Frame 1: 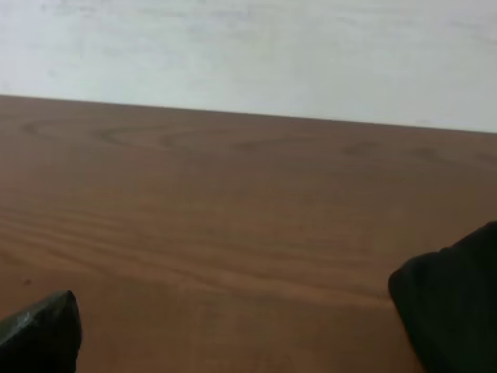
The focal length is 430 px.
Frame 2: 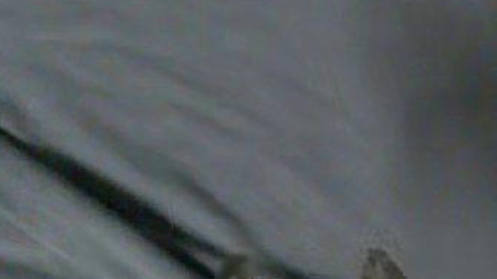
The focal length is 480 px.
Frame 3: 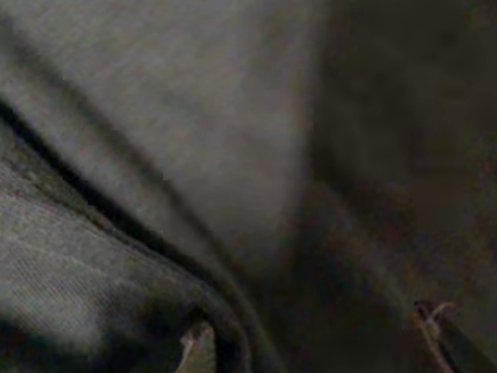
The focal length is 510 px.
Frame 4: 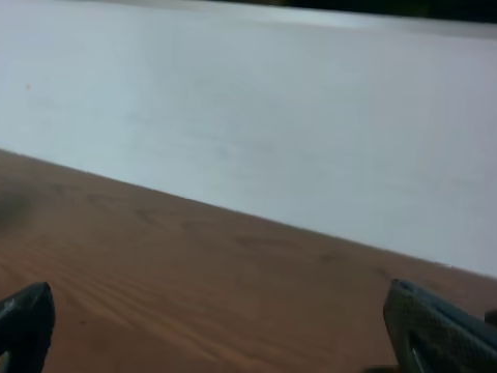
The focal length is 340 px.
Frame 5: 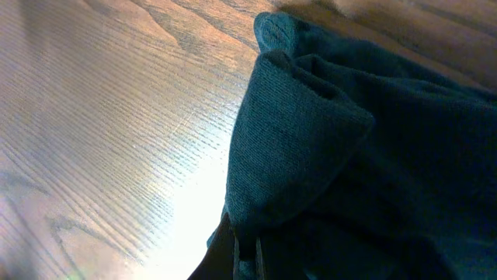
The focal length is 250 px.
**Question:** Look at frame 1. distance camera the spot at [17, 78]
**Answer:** 68.5 centimeters from the camera.

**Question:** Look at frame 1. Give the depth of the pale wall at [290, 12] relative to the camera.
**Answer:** It's 52.9 centimeters away.

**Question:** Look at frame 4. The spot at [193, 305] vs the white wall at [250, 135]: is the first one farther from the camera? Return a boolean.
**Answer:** False

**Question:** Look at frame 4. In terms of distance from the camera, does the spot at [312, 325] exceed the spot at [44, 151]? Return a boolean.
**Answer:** False

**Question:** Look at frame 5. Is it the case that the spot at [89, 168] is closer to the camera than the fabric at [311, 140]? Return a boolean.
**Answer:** False

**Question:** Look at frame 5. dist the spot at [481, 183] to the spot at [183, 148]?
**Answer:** About 16.2 centimeters.

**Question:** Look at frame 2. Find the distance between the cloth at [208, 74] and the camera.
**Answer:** Roughly 23.0 centimeters.

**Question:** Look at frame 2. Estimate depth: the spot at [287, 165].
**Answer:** It's roughly 22.3 centimeters from the lens.

